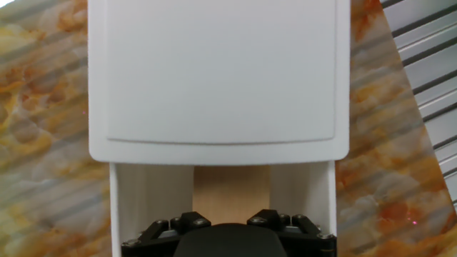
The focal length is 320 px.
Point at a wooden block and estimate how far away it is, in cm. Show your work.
Position in the image: (230, 188)
Edges: (193, 195), (269, 194)
Size in pixels = sqrt((269 - 193)^2 + (195 - 194)^2) = 76 px
Real size ≈ 5.8 cm
Depth = focal length * real size / size in pixels = 320 * 5.8 / 76 = 24.4 cm
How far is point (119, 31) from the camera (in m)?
0.20
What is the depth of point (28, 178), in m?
0.39
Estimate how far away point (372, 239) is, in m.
0.42
